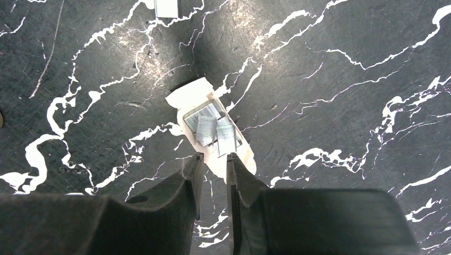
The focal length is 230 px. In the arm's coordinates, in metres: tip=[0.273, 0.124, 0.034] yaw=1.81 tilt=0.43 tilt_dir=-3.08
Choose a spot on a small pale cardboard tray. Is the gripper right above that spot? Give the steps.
Small pale cardboard tray: at (194, 93)
Spot straight below the gripper: (213, 149)
Gap right in the picture ≈ -0.010 m
Gap up in the picture ≈ 0.038 m
Picture right, in the arm's axes = (cos(yaw), sin(yaw)) = (cos(1.81), sin(1.81)) = (-0.237, 0.972)
Picture up, in the arm's axes = (-sin(yaw), cos(yaw)) = (-0.972, -0.237)
Move = gap right × picture right + gap up × picture up = -0.010 × (-0.237, 0.972) + 0.038 × (-0.972, -0.237) = (-0.035, -0.019) m
New position = tip + move = (0.273, 0.124) + (-0.035, -0.019) = (0.238, 0.105) m
Distance to move = √((-0.035)² + (-0.019)²) = 0.040 m
Lined up (within 0.02 m)? 0.040 ≥ 0.02, so no
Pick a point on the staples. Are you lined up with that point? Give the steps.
Staples: at (213, 129)
Spot straight below the gripper: (213, 149)
Gap right in the picture ≈ 0.000 m
Gap up in the picture ≈ 0.014 m
Picture right, in the arm's axes = (cos(yaw), sin(yaw)) = (cos(1.81), sin(1.81)) = (-0.237, 0.972)
Picture up, in the arm's axes = (-sin(yaw), cos(yaw)) = (-0.972, -0.237)
Move = gap right × picture right + gap up × picture up = 0.000 × (-0.237, 0.972) + 0.014 × (-0.972, -0.237) = (-0.014, -0.003) m
New position = tip + move = (0.273, 0.124) + (-0.014, -0.003) = (0.259, 0.121) m
Distance to move = √((-0.014)² + (-0.003)²) = 0.014 m
Lined up (within 0.02 m)? 0.014 < 0.02, so yes
